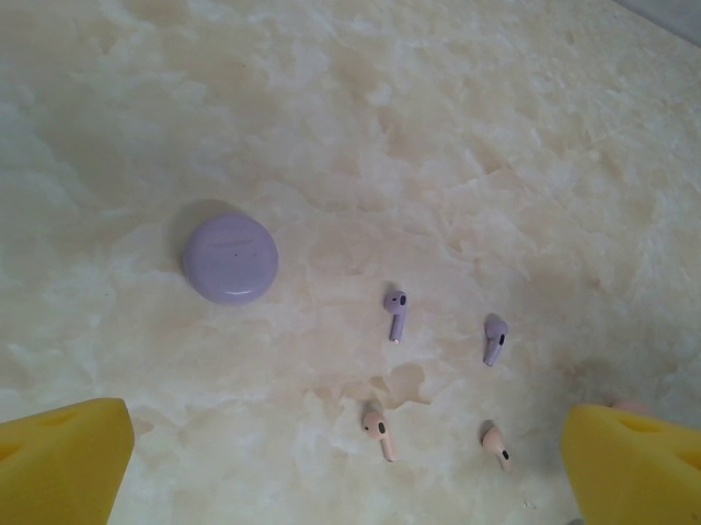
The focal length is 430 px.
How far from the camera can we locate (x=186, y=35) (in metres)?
0.259

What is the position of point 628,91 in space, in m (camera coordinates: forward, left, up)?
(0.467, -0.312, 0.192)

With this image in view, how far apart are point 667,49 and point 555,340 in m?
0.445

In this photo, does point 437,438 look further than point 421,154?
No

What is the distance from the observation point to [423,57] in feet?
1.120

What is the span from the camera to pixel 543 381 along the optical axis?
0.323m

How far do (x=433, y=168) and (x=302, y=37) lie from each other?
13.0 cm

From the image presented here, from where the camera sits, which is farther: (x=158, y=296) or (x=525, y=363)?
(x=525, y=363)

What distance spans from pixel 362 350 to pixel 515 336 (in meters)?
0.129

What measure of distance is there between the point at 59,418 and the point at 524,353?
0.308 metres

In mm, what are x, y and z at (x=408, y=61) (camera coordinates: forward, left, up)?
(333, -50, 159)

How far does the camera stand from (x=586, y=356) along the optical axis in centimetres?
34.9

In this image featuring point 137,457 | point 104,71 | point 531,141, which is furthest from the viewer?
point 531,141

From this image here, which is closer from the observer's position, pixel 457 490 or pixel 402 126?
pixel 457 490

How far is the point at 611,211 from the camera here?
1.333 ft

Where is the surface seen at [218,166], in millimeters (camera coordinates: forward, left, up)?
(250, 72, 58)

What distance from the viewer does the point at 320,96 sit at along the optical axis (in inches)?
11.46

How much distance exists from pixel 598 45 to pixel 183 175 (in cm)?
46.7

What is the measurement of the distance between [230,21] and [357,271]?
0.591 ft

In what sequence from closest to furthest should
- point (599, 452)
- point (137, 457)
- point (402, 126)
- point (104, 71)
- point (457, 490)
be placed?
point (599, 452) < point (137, 457) < point (104, 71) < point (457, 490) < point (402, 126)

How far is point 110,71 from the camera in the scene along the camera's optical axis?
0.771ft

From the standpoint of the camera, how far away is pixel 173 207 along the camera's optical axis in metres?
0.234

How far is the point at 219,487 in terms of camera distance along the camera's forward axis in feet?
0.704
